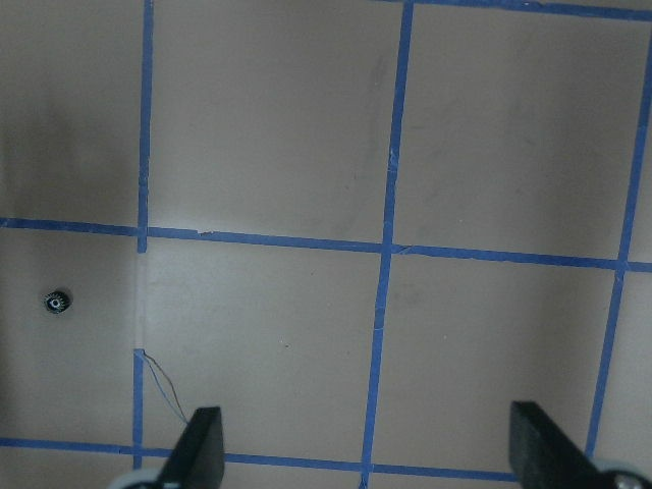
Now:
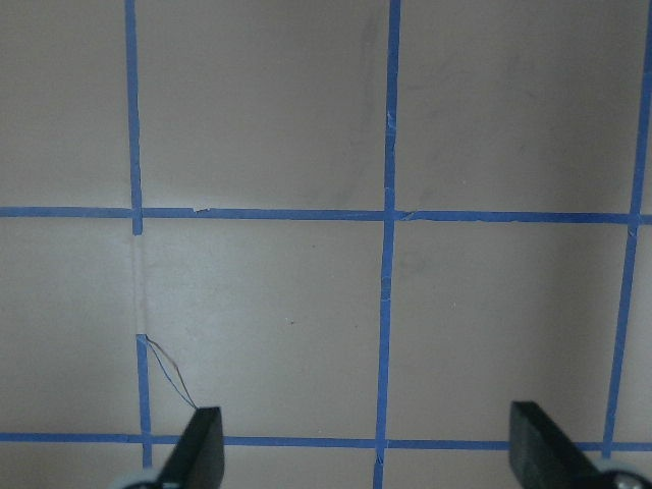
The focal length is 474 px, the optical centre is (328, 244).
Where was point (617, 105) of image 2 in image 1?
[611, 156]
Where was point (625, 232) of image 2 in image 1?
[611, 277]
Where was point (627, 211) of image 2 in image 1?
[615, 257]
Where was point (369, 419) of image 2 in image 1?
[356, 443]
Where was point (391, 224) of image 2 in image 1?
[388, 257]
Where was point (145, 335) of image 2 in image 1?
[142, 350]
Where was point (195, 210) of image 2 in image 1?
[199, 232]
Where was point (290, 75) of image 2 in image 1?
[299, 109]
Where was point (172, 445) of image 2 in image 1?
[165, 455]
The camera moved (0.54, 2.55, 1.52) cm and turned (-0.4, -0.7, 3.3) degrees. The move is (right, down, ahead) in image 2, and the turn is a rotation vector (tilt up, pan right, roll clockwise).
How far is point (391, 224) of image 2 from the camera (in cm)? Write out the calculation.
In image 1: (388, 257)
Lens distortion: small
Without the rotation = (388, 257) rotated by (0.4, 0.7, -3.3) degrees = (394, 250)
Shift in y = 250 - 224 = 26 px
Pixels from centre = 250 - 244 = 6 px
Depth = (focal length * move down - pixels from centre * move ahead) / shift = (474 * 2.55 - 6 * 1.52) / 26 = (1208.7 - 9.12) / 26 = 1199.58 / 26 = 46.1 cm
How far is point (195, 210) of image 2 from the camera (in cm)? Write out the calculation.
In image 1: (199, 232)
Lens distortion: small
Without the rotation = (199, 232) rotated by (0.4, 0.7, -3.3) degrees = (205, 236)
Shift in y = 236 - 210 = 26 px
Pixels from centre = 236 - 244 = -8 px
Depth = (focal length * move down - pixels from centre * move ahead) / shift = (474 * 2.55 - (-8) * 1.52) / 26 = (1208.7 - (-12.16)) / 26 = 1220.86 / 26 = 47.0 cm
